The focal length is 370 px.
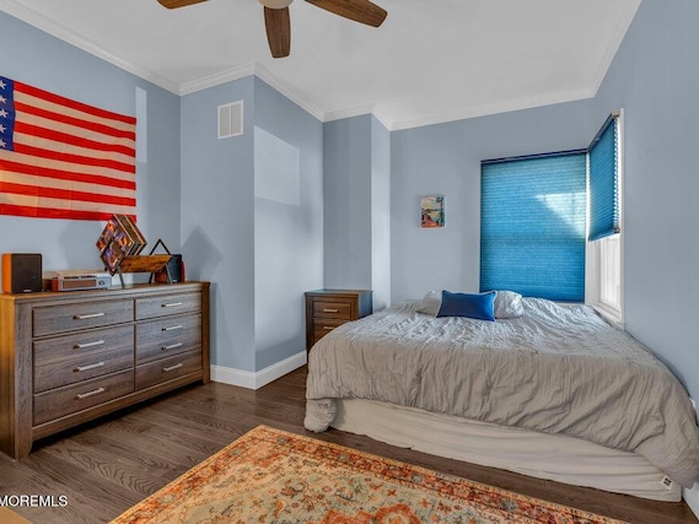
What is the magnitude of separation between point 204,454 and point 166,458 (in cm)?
20

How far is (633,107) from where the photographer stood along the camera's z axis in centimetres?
243

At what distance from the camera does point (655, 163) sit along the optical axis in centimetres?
208

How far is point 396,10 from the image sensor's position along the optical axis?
7.94 ft

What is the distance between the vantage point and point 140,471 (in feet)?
6.12

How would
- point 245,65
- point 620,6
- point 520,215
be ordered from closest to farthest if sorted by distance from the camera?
point 620,6 < point 245,65 < point 520,215

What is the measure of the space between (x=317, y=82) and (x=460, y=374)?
2818 millimetres

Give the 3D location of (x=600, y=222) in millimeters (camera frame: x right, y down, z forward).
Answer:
(2113, -332, 3166)

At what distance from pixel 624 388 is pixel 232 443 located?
2.07m

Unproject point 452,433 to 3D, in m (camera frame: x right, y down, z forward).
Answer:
(0.57, 0.96, 2.07)

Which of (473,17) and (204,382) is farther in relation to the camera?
(204,382)

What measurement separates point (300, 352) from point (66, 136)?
2.65 metres

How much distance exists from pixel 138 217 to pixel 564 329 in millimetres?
3380

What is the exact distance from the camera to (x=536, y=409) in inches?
73.4

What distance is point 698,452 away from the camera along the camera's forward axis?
160 centimetres

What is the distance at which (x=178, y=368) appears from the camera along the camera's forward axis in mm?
2902

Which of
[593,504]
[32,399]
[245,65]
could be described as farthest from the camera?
[245,65]

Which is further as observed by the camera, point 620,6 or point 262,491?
point 620,6

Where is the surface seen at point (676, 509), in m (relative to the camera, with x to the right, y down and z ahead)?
(1.44, 1.10, 1.67)

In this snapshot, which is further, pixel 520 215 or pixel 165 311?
pixel 520 215

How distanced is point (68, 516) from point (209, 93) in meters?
3.12

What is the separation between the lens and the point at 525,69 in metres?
3.22

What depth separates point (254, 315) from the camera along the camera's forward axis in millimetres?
3091
